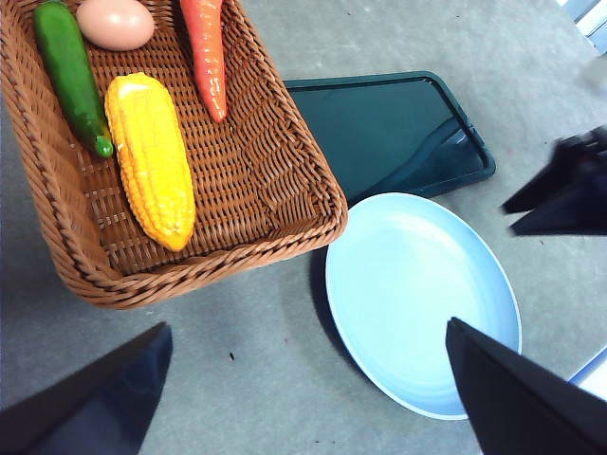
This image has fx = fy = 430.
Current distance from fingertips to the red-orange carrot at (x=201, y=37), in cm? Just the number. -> 32.8
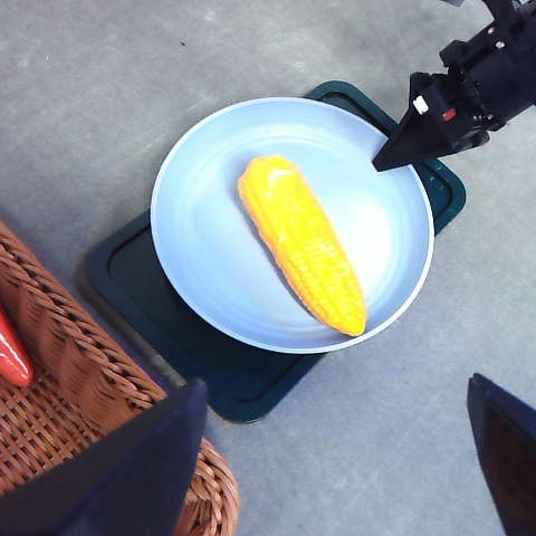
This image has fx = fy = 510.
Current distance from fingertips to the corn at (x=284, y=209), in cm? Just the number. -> 25.7
